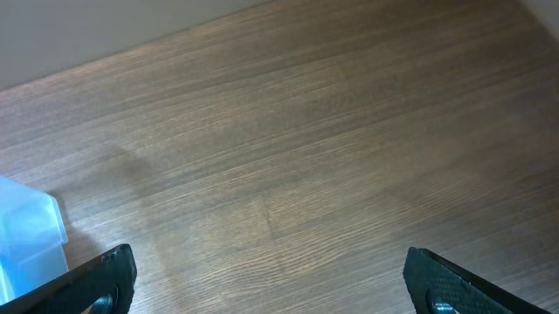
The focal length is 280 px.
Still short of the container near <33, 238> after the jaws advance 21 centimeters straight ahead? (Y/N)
N.
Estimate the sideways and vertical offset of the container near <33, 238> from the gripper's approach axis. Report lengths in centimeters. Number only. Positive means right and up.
-24.0, -11.7
